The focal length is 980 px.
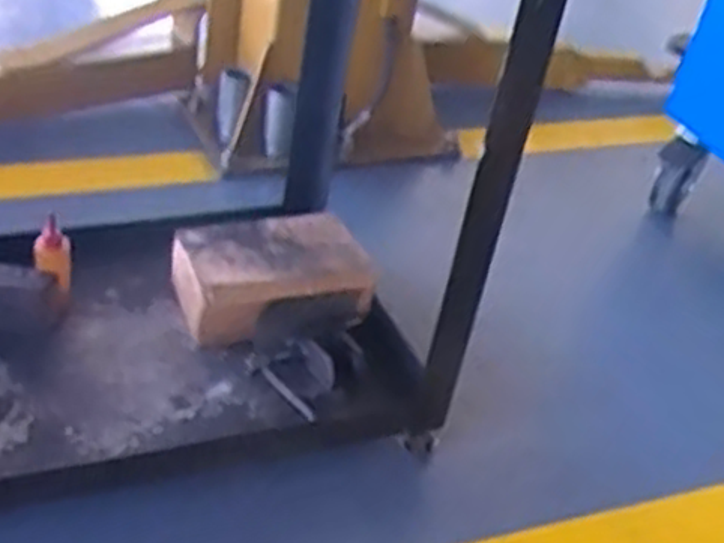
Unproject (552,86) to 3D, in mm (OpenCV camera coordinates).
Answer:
(395, -389, 2102)

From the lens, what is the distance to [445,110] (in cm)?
188.1

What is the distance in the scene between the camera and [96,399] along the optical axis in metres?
1.158

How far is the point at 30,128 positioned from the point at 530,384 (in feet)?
3.342

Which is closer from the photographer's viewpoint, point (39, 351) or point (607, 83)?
point (39, 351)

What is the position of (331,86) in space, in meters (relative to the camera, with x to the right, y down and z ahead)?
(-0.044, -0.256, 1.358)

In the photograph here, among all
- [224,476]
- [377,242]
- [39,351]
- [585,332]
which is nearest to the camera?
[224,476]

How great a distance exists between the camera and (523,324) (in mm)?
1854

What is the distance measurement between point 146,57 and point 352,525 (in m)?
1.083

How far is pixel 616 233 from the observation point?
1.862 meters

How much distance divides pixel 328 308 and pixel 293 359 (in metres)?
0.090

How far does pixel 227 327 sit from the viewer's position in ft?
4.109

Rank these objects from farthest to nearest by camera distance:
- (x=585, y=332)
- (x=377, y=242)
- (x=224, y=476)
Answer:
(x=585, y=332)
(x=377, y=242)
(x=224, y=476)

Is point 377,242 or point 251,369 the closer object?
point 251,369

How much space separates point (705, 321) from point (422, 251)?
22.45 inches

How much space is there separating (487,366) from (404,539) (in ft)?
1.342

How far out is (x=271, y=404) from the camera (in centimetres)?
119.4

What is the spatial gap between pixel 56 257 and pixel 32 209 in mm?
428

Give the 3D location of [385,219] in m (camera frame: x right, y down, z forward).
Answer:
(0.039, -0.091, 1.741)

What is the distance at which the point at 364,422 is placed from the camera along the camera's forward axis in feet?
3.931

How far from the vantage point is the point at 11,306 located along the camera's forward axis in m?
1.228

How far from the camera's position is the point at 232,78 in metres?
1.785

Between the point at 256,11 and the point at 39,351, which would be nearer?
the point at 39,351
